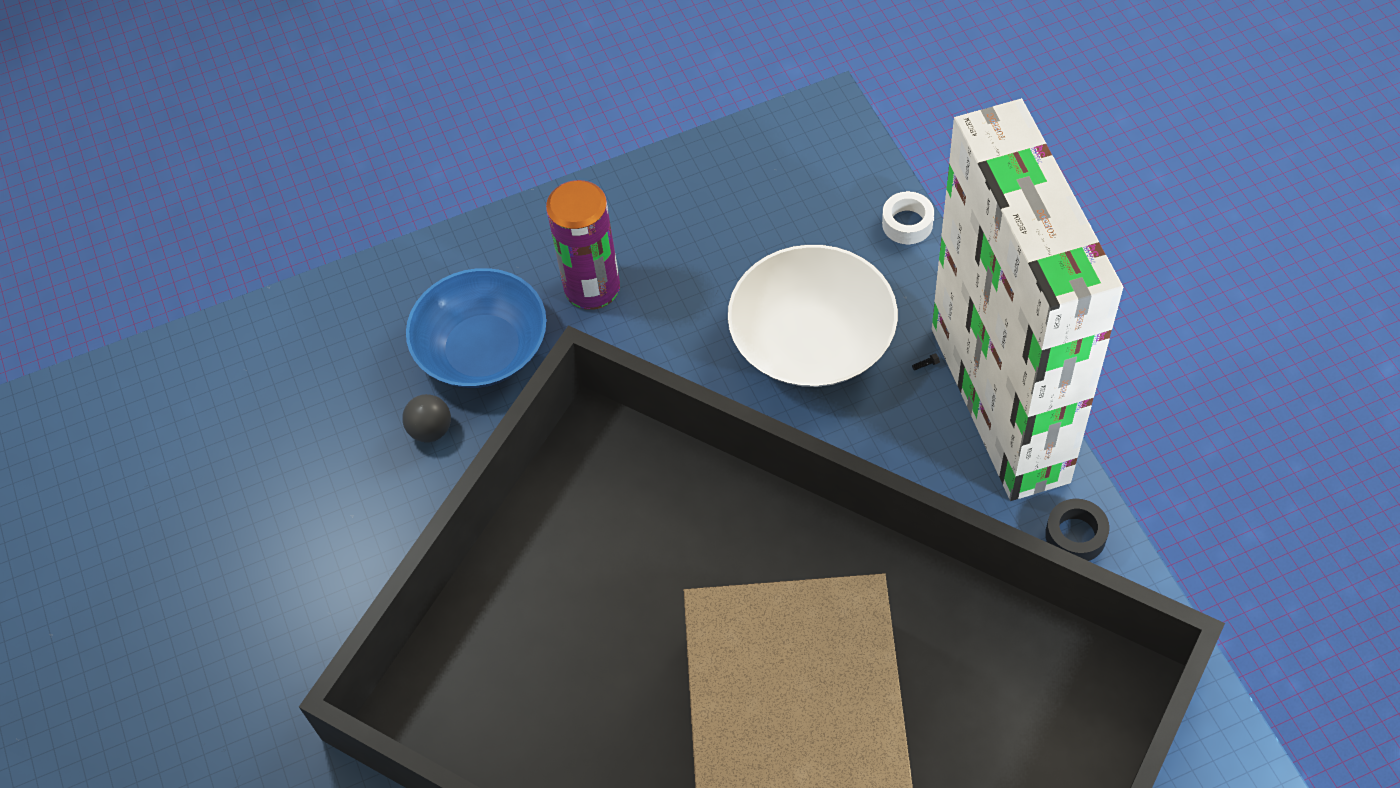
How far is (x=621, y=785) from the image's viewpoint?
4.500 ft

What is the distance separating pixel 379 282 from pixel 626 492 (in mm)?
336

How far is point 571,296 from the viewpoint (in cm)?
160.1

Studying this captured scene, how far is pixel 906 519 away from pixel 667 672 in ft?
0.77

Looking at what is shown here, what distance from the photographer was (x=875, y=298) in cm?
157.5

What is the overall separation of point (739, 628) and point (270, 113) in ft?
6.11

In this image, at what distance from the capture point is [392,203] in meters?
2.80

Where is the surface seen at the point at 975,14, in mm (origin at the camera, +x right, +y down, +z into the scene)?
(468, -645, 2940)

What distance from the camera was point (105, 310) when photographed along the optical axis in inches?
107.09

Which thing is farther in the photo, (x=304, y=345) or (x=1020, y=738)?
(x=304, y=345)

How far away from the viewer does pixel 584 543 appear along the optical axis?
1485 mm

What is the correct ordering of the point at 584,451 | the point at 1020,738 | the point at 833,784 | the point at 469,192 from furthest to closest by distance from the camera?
the point at 469,192 > the point at 584,451 > the point at 1020,738 > the point at 833,784

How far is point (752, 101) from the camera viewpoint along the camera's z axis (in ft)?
9.41

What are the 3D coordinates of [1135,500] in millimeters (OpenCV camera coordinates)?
(616, 151, 2447)

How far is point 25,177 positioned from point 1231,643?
203.5cm

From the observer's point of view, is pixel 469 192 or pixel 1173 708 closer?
pixel 1173 708

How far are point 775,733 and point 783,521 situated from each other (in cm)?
24.0

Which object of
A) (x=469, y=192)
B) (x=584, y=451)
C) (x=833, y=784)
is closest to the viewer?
(x=833, y=784)

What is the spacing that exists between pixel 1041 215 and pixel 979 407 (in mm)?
264

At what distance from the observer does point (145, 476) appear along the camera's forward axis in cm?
154.7

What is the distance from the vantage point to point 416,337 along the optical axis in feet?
5.17

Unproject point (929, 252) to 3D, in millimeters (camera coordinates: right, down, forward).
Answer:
(216, -133, 1626)
